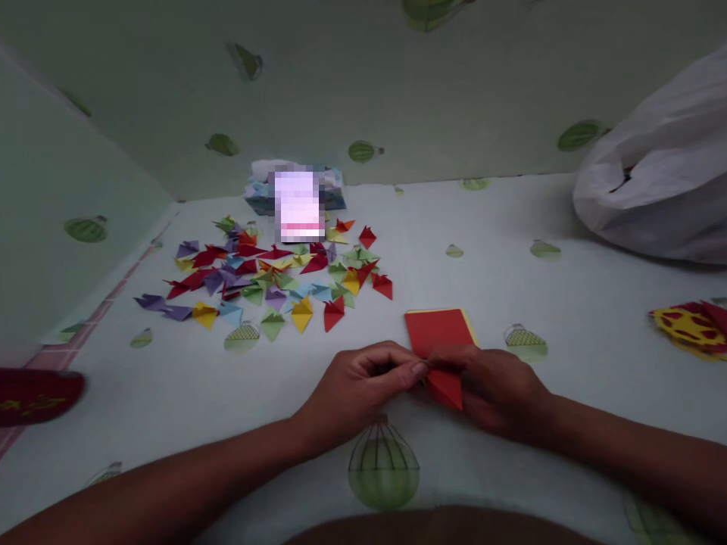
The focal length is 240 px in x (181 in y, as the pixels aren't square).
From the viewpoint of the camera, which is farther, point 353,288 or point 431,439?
point 353,288

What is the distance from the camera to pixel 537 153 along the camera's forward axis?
1.607 feet

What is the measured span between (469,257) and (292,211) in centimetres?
32.6

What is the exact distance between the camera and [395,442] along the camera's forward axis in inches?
8.48

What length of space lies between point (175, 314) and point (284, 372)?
19.6cm

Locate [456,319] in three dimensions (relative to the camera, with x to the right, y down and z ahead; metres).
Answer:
(0.115, 0.077, 0.287)

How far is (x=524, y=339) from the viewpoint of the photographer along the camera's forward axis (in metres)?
0.270

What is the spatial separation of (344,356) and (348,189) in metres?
0.445

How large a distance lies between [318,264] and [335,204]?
6.92 inches

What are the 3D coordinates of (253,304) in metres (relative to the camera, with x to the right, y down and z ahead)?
(-0.156, 0.061, 0.336)

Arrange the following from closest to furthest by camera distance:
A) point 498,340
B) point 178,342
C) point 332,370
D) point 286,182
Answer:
1. point 332,370
2. point 498,340
3. point 178,342
4. point 286,182

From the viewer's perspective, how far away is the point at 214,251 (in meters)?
0.399

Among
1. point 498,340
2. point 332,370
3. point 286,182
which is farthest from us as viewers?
point 286,182

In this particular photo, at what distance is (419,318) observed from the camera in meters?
0.290

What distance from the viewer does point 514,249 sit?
365 mm

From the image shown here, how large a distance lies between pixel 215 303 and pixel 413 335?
0.918 ft

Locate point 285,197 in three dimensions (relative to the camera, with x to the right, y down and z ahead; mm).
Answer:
(-143, -183, 443)

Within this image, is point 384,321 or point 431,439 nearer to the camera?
point 431,439

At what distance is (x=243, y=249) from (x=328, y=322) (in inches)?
9.08

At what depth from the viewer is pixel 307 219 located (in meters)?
0.431

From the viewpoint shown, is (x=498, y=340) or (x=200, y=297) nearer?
(x=498, y=340)

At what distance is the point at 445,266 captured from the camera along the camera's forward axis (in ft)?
1.157

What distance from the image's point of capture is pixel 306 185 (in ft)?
1.410
